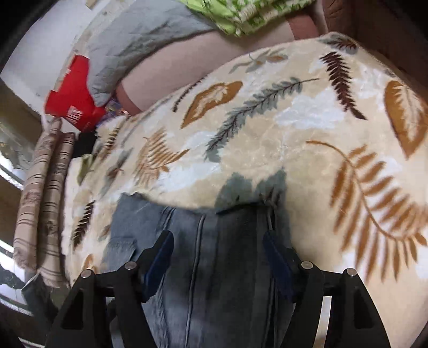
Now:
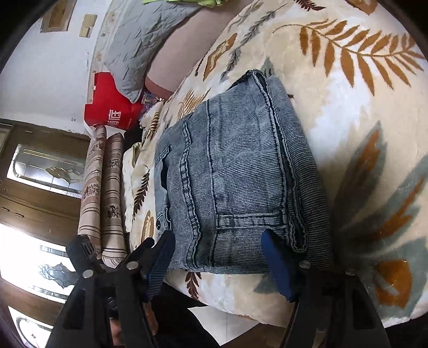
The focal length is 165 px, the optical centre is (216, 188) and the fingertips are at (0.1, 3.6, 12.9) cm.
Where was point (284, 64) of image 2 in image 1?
[303, 204]
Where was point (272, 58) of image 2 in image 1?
[291, 179]
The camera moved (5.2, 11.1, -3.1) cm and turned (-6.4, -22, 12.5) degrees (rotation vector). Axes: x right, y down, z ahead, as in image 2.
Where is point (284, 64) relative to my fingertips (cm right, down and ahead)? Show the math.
Match in image 1: (303, 204)
Lens distortion: too large to triangulate
Depth by eye ≈ 13.0 cm
Right of the camera ≈ 7.3 cm
Down from the camera ≈ -13.5 cm
From the fingertips = (right, down, depth) − fingertips = (7.3, -13.5, 13.0) − (0.1, 3.6, 12.9) = (7.2, -17.1, 0.1) cm
Would closing now pinch that exact spot? no
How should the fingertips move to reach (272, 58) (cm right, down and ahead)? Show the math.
Match in image 1: (291, 179)
Lens distortion: too large to triangulate
Depth by eye ≈ 14.3 cm
Right of the camera ≈ 6.8 cm
Down from the camera ≈ -15.7 cm
From the fingertips = (right, down, depth) − fingertips = (6.8, -15.7, 14.3) − (0.1, 3.6, 12.9) = (6.7, -19.3, 1.4) cm
Would closing now pinch that exact spot? no
